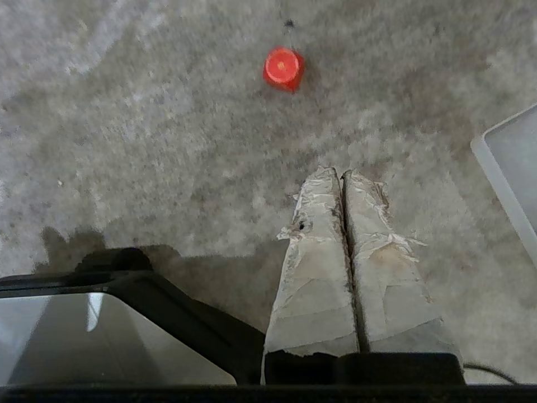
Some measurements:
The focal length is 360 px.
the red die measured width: 2.3 inches.
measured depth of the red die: 20.2 inches.
